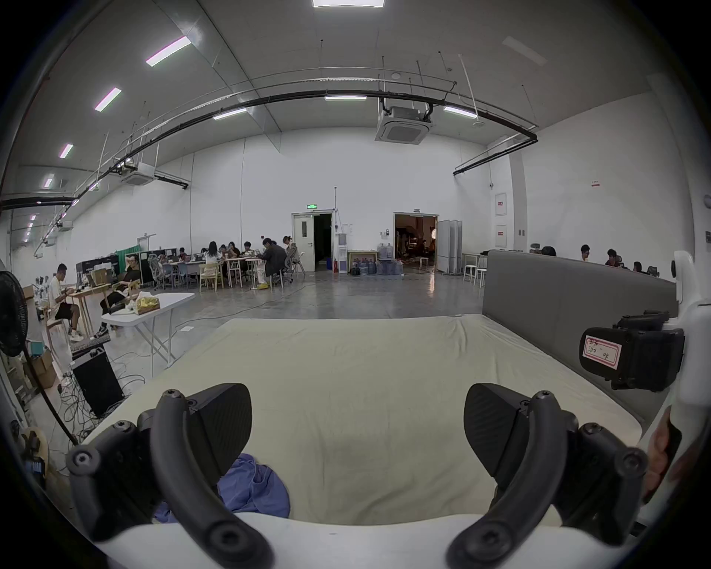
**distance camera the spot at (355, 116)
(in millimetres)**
Somewhere near 5393 millimetres.

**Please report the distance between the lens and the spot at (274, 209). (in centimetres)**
I'd estimate 660.9 centimetres.

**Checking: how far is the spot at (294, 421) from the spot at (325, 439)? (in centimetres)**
I get 12.8 centimetres.

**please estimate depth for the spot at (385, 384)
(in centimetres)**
It's 76.3 centimetres away.

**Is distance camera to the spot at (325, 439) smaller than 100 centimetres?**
Yes.

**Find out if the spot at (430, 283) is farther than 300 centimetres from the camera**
Yes.

